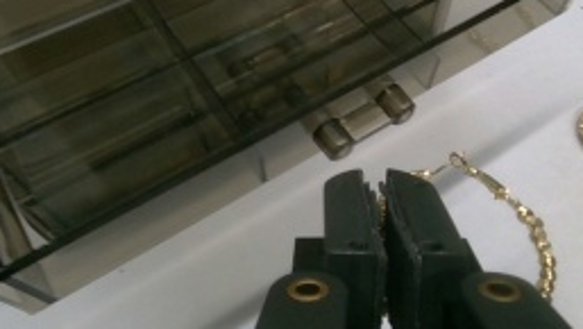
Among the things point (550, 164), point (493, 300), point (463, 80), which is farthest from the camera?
point (463, 80)

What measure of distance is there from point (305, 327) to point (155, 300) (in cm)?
16.4

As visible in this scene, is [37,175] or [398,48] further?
[398,48]

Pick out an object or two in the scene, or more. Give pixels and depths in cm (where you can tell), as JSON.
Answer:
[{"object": "smoked-plastic organiser box", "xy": [184, 57], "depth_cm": 19.5}, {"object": "gold chain", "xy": [545, 262]}]

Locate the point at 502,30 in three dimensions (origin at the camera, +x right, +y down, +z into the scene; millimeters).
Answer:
(78, -50, 178)

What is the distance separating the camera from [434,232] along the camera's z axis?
82mm

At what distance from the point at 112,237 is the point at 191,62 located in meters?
0.09

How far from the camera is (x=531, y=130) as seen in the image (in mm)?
253

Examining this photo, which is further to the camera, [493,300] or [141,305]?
[141,305]

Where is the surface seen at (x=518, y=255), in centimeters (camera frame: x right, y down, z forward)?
(10.4, 4.2, 21.8)

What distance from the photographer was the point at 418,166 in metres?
0.24

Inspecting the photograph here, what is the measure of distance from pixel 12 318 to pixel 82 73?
0.11m

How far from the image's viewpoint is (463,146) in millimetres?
249

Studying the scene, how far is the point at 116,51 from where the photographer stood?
0.18 m

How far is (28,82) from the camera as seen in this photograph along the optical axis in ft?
0.55

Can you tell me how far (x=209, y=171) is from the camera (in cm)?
13.7

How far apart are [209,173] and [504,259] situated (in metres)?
0.15

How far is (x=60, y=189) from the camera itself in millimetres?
204
